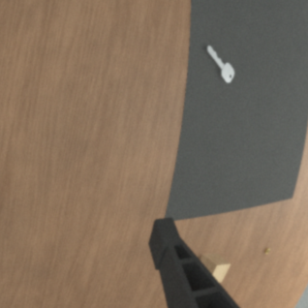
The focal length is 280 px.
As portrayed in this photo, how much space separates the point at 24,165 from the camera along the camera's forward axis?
214 millimetres

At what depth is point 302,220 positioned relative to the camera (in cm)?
53.6

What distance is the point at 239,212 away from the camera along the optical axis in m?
0.389

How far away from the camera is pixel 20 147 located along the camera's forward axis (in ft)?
0.686

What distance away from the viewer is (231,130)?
1.101 feet

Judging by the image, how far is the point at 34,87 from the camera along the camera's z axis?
20.4 cm

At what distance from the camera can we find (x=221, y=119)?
1.058ft

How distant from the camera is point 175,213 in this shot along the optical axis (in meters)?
0.319

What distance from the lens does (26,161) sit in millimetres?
215

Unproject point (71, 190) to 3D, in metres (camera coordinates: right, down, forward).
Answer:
(-0.074, 0.034, 0.243)

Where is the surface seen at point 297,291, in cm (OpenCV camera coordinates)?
(44.9, 39.3, 69.2)

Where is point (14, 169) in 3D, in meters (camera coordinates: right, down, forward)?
(-0.115, 0.014, 0.210)
